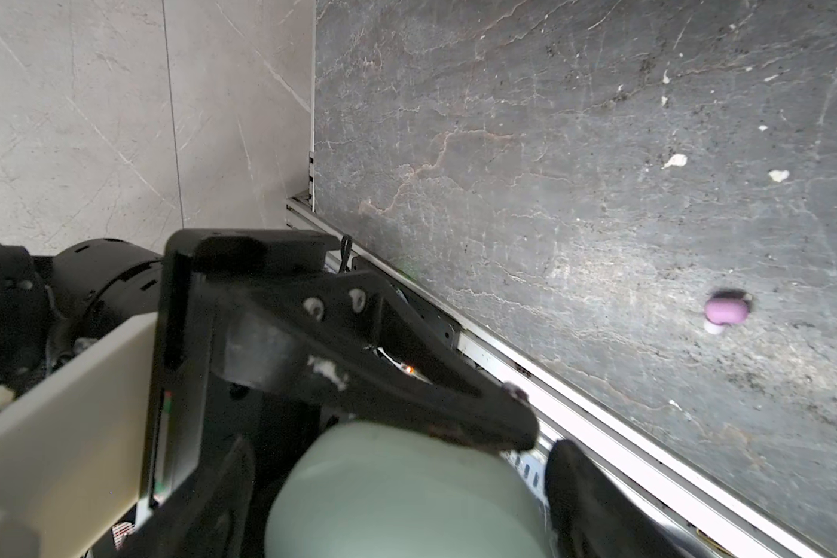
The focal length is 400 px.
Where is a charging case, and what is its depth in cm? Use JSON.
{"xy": [396, 502], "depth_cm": 8.0}
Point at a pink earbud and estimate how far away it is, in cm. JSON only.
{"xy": [727, 310], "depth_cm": 25.1}
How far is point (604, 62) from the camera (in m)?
0.294
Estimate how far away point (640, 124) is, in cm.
28.2
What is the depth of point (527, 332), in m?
0.381
